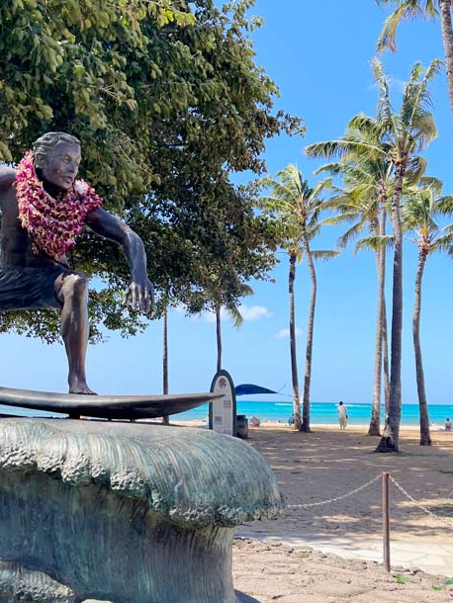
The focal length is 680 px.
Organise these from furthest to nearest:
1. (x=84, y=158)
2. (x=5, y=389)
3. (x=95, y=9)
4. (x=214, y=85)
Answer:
(x=214, y=85)
(x=84, y=158)
(x=95, y=9)
(x=5, y=389)

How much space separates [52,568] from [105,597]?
0.25m

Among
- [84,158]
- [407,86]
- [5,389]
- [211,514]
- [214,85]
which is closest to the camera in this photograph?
[211,514]

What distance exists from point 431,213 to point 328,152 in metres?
7.15

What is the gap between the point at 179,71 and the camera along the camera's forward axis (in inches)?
405

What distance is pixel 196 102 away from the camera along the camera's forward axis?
10.5m

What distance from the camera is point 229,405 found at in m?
10.9

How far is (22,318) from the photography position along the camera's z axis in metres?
14.9

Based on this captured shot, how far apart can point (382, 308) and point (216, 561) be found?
2408cm

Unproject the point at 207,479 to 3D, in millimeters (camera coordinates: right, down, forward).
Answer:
(-80, 740, 2782)

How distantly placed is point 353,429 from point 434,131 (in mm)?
17655

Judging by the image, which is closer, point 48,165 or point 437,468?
point 48,165

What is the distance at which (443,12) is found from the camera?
14.3 meters

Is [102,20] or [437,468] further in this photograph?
[437,468]

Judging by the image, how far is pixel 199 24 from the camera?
1094cm

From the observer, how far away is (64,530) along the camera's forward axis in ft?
9.34

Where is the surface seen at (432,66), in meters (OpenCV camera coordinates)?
(5.46, -6.23, 18.57)

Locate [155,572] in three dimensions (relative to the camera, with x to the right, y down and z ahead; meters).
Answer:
(-0.30, 1.17, 2.86)

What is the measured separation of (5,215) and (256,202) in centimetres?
1036

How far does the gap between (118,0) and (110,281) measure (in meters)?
7.06

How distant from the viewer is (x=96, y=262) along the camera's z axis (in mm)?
12131

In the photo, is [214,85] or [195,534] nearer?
[195,534]

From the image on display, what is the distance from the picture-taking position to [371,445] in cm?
2183
